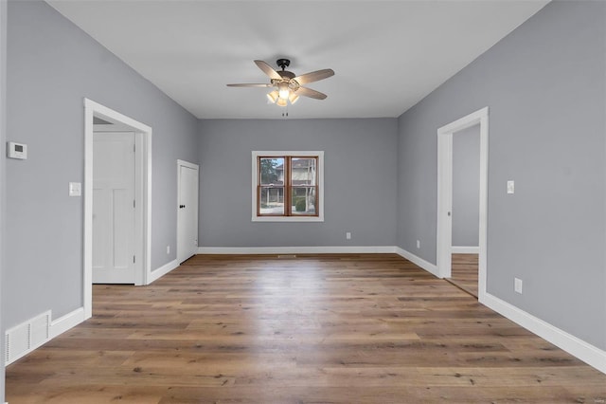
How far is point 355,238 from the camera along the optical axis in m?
6.22

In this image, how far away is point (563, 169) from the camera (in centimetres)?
233

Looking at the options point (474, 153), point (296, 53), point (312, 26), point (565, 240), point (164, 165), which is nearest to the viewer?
point (565, 240)

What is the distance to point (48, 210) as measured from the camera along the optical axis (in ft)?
8.06

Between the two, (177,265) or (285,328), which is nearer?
(285,328)

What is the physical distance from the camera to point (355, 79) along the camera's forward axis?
13.3 feet

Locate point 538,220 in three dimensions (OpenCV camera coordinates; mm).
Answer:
(2011, 158, 2568)

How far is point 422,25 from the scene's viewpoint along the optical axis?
2771 millimetres

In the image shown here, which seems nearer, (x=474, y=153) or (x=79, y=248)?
(x=79, y=248)

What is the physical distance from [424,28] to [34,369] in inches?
163

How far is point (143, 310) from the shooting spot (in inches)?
124

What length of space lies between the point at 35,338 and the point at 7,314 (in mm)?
349

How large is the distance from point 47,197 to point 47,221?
7.6 inches

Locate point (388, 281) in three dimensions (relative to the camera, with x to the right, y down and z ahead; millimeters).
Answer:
(1202, 1109, 4215)

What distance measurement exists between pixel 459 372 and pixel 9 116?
3601mm

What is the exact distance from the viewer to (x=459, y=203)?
20.5 feet

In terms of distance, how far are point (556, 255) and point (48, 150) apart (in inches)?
165

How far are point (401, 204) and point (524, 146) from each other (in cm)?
332

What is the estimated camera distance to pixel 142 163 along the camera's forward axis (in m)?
3.97

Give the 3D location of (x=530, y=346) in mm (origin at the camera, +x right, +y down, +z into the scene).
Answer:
(1802, 1142, 2377)

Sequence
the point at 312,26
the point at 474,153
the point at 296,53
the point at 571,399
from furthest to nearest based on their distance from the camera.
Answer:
the point at 474,153
the point at 296,53
the point at 312,26
the point at 571,399

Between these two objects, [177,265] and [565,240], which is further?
[177,265]

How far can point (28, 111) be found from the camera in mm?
2281
